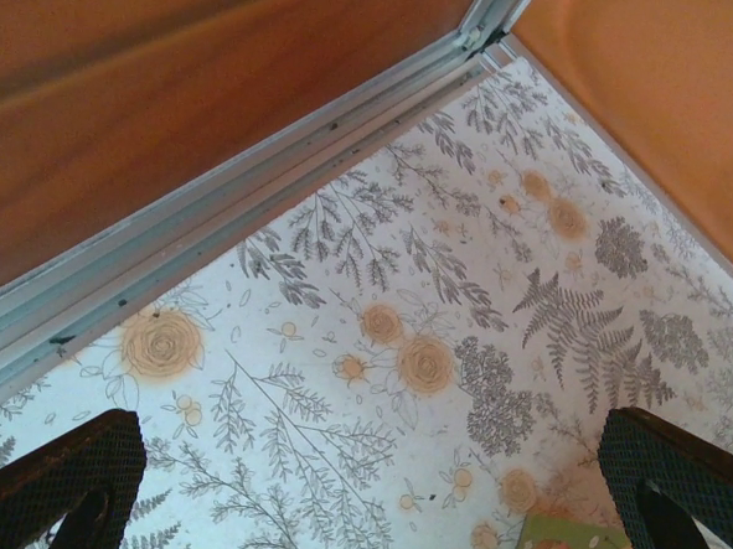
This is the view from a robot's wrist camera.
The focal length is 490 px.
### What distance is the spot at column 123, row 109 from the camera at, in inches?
Approximately 9.7 inches

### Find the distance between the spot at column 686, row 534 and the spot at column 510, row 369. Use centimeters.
Approximately 28.4 centimeters

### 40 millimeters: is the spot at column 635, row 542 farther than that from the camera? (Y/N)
Y

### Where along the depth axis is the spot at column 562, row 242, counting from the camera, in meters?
Approximately 0.415 meters

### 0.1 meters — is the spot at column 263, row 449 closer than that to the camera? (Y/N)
N

